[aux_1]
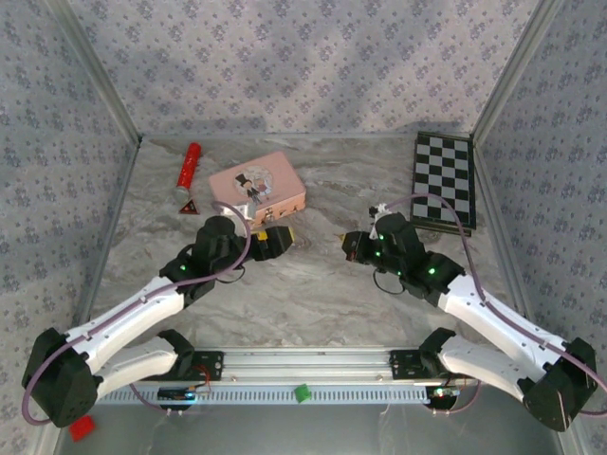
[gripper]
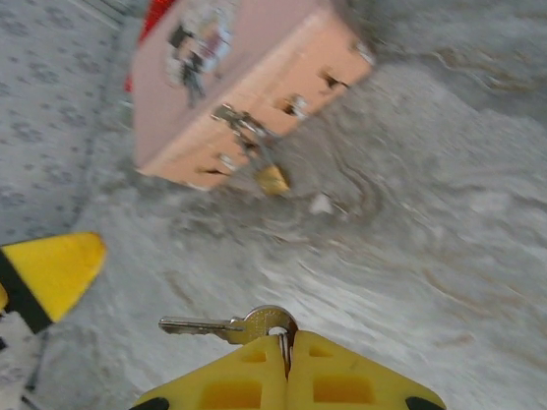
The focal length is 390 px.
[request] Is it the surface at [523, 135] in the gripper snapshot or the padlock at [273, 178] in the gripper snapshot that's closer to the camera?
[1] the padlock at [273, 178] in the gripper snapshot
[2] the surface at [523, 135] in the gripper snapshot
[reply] 2
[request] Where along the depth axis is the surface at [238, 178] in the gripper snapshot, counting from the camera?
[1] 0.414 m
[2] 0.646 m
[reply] 1
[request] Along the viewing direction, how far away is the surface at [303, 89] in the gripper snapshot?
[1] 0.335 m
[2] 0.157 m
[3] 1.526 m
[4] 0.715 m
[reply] 1
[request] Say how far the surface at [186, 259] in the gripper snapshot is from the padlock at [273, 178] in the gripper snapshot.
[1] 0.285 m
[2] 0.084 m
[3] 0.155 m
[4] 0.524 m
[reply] 3
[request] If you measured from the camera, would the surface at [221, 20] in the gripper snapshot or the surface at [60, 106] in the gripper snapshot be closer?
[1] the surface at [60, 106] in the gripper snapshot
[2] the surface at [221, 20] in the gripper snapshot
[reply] 2
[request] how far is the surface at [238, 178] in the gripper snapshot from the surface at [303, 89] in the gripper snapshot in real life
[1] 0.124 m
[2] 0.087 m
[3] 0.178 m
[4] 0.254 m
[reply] 1
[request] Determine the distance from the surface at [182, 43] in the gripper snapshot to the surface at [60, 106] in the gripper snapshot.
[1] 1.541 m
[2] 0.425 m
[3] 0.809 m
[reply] 2
